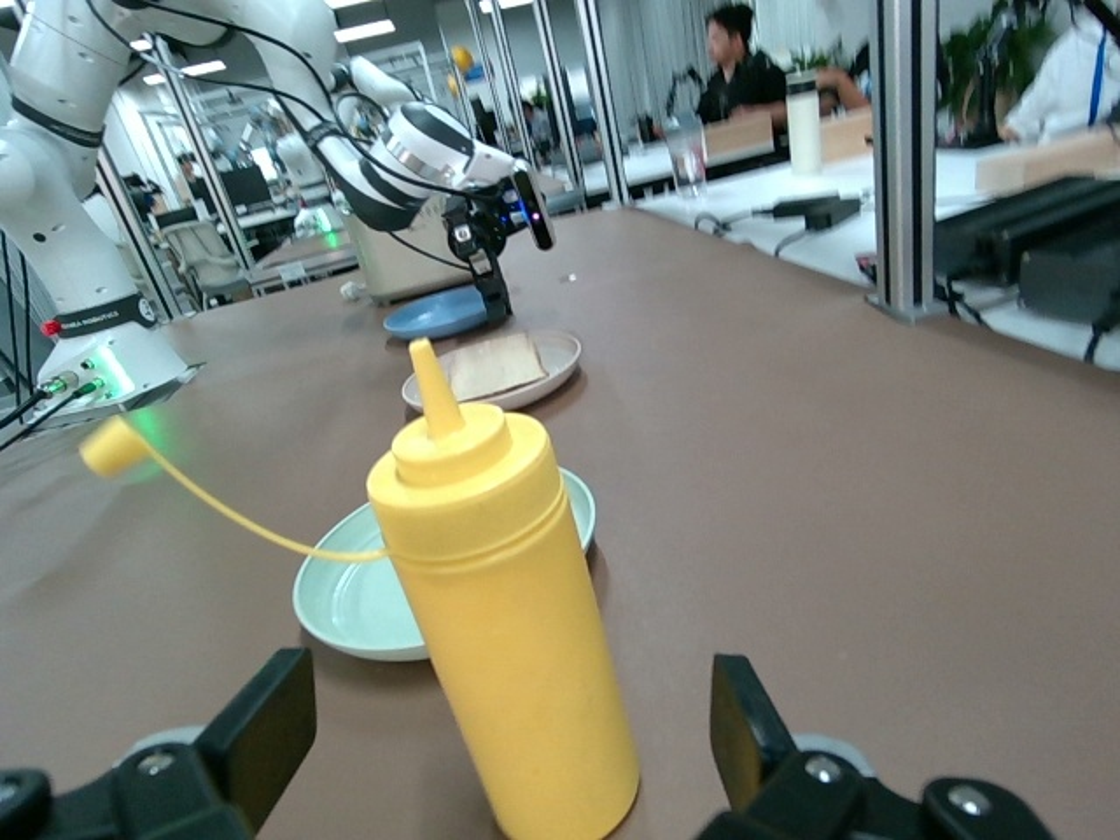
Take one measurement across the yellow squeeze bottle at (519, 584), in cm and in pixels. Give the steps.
Real size: about 5.8 cm
Endpoints: (417, 619), (585, 563)
Apparent size = sqrt((585 - 417)^2 + (619 - 563)^2) = 177 px
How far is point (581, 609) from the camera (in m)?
0.23
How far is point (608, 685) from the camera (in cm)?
25.0
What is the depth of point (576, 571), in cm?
22.6
